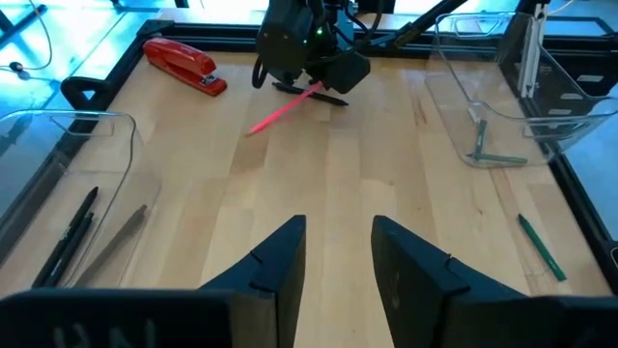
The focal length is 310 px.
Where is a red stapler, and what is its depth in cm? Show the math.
Location: (175, 57)
Endpoints: (144, 42), (226, 83)
Apparent size = √((226 - 144)² + (83 - 42)²) = 92 px
Physical size ≈ 17.6 cm
Depth = focal length · physical size / apparent size = 310 · 17.6 / 92 = 59.3 cm
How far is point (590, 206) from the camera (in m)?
0.42
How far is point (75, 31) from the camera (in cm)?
239.4
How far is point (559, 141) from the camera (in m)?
0.42
